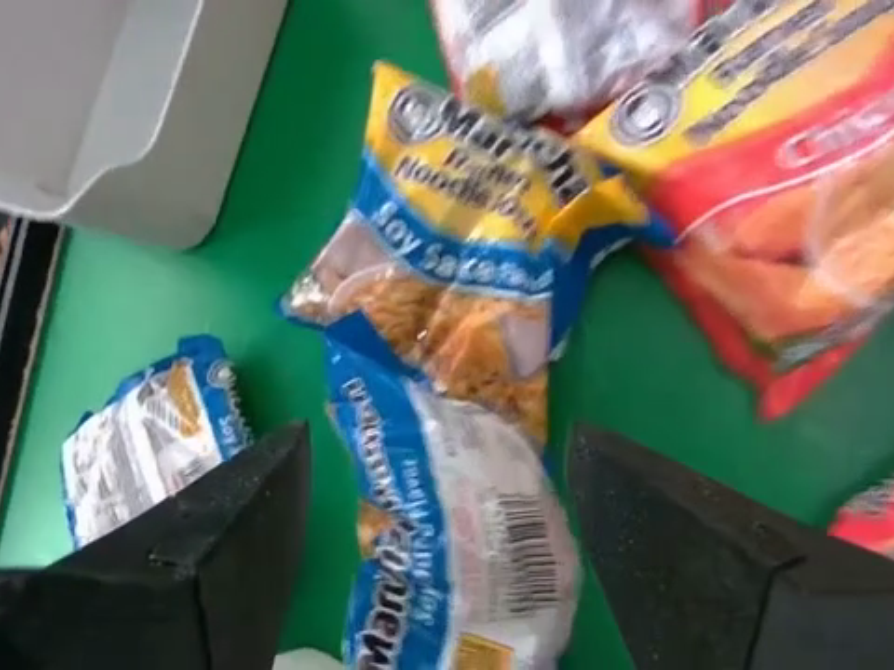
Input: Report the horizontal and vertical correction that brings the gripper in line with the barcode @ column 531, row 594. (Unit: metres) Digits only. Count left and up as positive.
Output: [-0.034, -0.079]
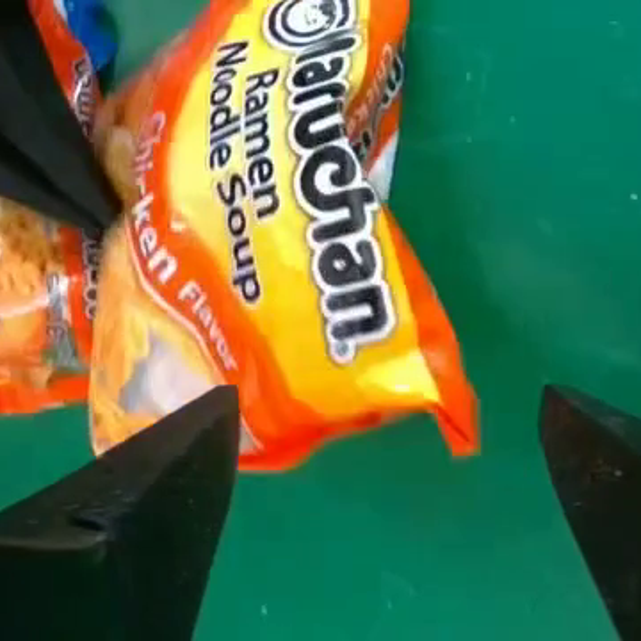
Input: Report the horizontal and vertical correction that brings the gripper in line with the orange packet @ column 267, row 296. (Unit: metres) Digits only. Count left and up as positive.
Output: [0.028, 0.017]
